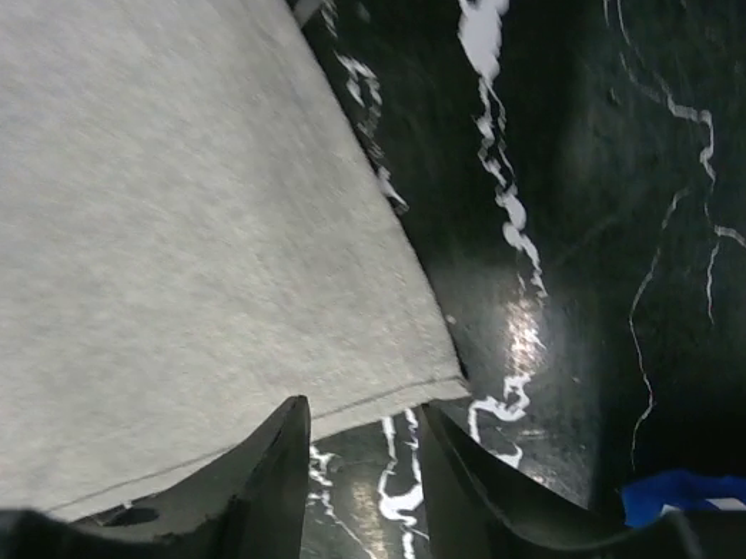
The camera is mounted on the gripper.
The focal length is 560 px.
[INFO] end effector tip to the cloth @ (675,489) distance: 12 centimeters.
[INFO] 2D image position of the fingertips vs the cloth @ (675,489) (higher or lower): Higher.
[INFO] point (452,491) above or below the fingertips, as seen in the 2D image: Below.
